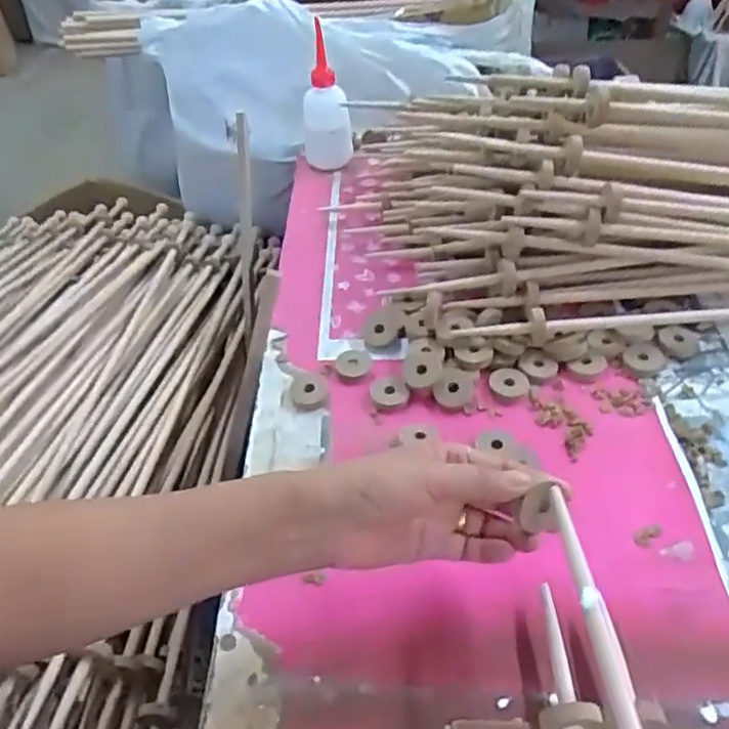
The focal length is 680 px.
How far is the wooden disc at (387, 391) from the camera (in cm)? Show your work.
Opposite edges: (369, 394), (410, 394)
Real span ≈ 3.6 cm
Span in pixels = 410 - 369 = 41 px
Depth = focal length * real span / span in pixels = 680 * 3.6 / 41 = 59.7 cm
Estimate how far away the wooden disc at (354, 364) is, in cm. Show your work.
Opposite edges: (333, 364), (371, 364)
Real span ≈ 3.6 cm
Span in pixels = 371 - 333 = 38 px
Depth = focal length * real span / span in pixels = 680 * 3.6 / 38 = 64.4 cm
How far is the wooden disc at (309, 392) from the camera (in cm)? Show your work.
Opposite edges: (289, 392), (328, 392)
Real span ≈ 3.5 cm
Span in pixels = 328 - 289 = 39 px
Depth = focal length * real span / span in pixels = 680 * 3.5 / 39 = 61.0 cm
